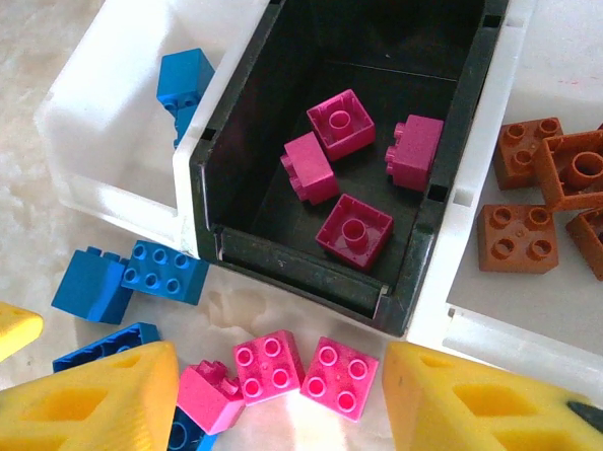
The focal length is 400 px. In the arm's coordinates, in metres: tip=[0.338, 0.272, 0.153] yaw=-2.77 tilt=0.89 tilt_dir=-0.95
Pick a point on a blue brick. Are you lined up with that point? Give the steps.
Blue brick: pixel (141, 333)
Where the gripper would land, going straight down: (349, 372)
Error right in the image ≈ -0.122 m
Error up in the image ≈ 0.023 m
Image right, in the arm's axes = (cos(yaw), sin(yaw)) = (cos(-2.77), sin(-2.77)) = (-0.932, -0.363)
Image up, in the arm's axes = (-sin(yaw), cos(yaw)) = (0.363, -0.932)
Move = error right * image right + error up * image up = -0.122 * (-0.932, -0.363) + 0.023 * (0.363, -0.932) = (0.122, 0.023) m
Target = tip + move = (0.338, 0.272) + (0.122, 0.023) = (0.460, 0.295) m
Length of the move = sqrt(0.122^2 + 0.023^2) = 0.124 m
Lined up (within 0.02 m)? 0.124 >= 0.02, so no
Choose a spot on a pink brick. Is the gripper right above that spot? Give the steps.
Pink brick: pixel (268, 360)
Where the gripper would land, going straight down: (349, 372)
Error right in the image ≈ -0.043 m
Error up in the image ≈ 0.007 m
Image right, in the arm's axes = (cos(yaw), sin(yaw)) = (cos(-2.77), sin(-2.77)) = (-0.932, -0.363)
Image up, in the arm's axes = (-sin(yaw), cos(yaw)) = (0.363, -0.932)
Move = error right * image right + error up * image up = -0.043 * (-0.932, -0.363) + 0.007 * (0.363, -0.932) = (0.043, 0.009) m
Target = tip + move = (0.338, 0.272) + (0.043, 0.009) = (0.381, 0.281) m
Length of the move = sqrt(0.043^2 + 0.009^2) = 0.044 m
Lined up (within 0.02 m)? 0.044 >= 0.02, so no
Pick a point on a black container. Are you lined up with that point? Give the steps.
Black container: pixel (398, 34)
Where the gripper would land, going straight down: (349, 372)
Error right in the image ≈ 0.046 m
Error up in the image ≈ 0.190 m
Image right, in the arm's axes = (cos(yaw), sin(yaw)) = (cos(-2.77), sin(-2.77)) = (-0.932, -0.363)
Image up, in the arm's axes = (-sin(yaw), cos(yaw)) = (0.363, -0.932)
Move = error right * image right + error up * image up = 0.046 * (-0.932, -0.363) + 0.190 * (0.363, -0.932) = (0.026, -0.194) m
Target = tip + move = (0.338, 0.272) + (0.026, -0.194) = (0.364, 0.078) m
Length of the move = sqrt(0.026^2 + (-0.194)^2) = 0.196 m
Lined up (within 0.02 m)? 0.196 >= 0.02, so no
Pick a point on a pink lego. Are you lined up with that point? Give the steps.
Pink lego: pixel (344, 127)
Where the gripper would land, going straight down: (349, 372)
Error right in the image ≈ 0.008 m
Error up in the image ≈ 0.139 m
Image right, in the arm's axes = (cos(yaw), sin(yaw)) = (cos(-2.77), sin(-2.77)) = (-0.932, -0.363)
Image up, in the arm's axes = (-sin(yaw), cos(yaw)) = (0.363, -0.932)
Move = error right * image right + error up * image up = 0.008 * (-0.932, -0.363) + 0.139 * (0.363, -0.932) = (0.043, -0.132) m
Target = tip + move = (0.338, 0.272) + (0.043, -0.132) = (0.381, 0.140) m
Length of the move = sqrt(0.043^2 + (-0.132)^2) = 0.139 m
Lined up (within 0.02 m)? 0.139 >= 0.02, so no
